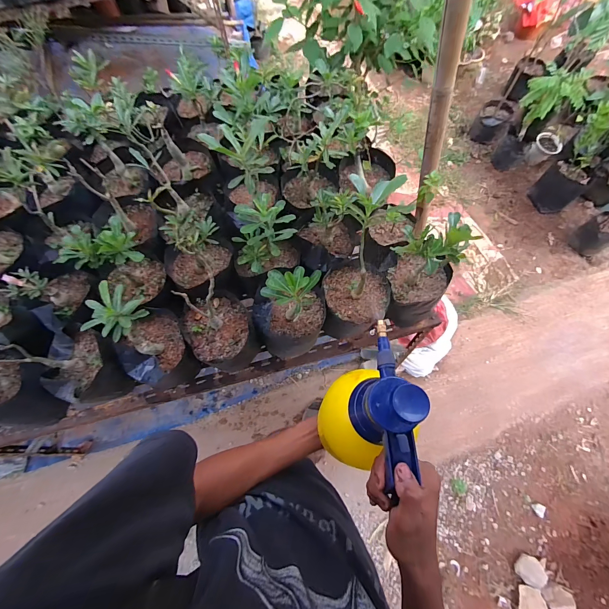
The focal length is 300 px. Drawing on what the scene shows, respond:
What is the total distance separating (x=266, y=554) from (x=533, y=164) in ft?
8.59

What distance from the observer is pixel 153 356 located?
2.539 feet

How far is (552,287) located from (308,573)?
196.8 cm

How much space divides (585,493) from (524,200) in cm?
158.6

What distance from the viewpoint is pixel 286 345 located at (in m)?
0.82

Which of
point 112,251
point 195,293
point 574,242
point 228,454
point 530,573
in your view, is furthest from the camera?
point 574,242

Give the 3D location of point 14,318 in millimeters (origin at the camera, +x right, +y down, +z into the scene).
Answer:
(-755, 36, 786)

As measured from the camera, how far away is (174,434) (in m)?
0.33

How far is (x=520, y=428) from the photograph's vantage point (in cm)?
144.7

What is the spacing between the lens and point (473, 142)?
2020mm

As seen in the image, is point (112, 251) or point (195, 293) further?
point (195, 293)

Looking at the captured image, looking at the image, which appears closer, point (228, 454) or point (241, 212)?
point (228, 454)

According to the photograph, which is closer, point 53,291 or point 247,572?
point 247,572

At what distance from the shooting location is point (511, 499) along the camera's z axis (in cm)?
135.7

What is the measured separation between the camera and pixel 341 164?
0.96 meters

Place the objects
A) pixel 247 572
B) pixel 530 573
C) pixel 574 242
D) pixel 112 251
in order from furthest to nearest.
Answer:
pixel 574 242 → pixel 530 573 → pixel 112 251 → pixel 247 572

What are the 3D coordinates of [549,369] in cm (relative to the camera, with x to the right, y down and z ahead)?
(124.6, 32.8, 153.3)

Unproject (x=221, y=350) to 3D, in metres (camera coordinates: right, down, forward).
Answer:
(-0.217, 0.122, 0.792)

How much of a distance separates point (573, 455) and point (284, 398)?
1383mm

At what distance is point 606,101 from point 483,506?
1980 millimetres

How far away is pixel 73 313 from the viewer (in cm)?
80.7

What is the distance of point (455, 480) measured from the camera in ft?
4.51

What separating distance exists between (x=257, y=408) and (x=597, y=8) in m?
2.34
